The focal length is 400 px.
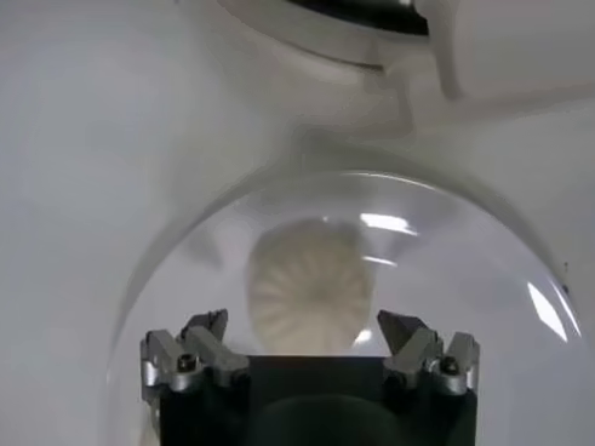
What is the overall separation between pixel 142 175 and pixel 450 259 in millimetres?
221

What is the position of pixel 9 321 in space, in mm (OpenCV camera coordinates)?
(-201, 69, 267)

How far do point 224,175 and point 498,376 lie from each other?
23.3cm

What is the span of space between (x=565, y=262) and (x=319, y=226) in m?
0.18

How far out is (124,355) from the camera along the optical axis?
0.25 metres

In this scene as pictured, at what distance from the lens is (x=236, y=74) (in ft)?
0.93

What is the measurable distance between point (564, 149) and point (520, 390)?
17.2 centimetres

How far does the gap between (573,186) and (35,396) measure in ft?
1.33

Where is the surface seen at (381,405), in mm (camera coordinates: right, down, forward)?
(29, 63, 138)

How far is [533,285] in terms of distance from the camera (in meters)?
0.27

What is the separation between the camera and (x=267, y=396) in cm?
14.1

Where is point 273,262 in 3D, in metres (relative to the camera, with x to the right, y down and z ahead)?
(-0.017, 0.026, 0.265)

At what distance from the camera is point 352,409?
132 millimetres

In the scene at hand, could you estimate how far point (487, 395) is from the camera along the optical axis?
10.66 inches

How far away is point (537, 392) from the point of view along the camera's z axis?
27.1 cm

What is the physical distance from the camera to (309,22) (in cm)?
28.7

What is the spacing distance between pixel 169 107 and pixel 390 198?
0.553 feet

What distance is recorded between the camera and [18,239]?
0.889 feet
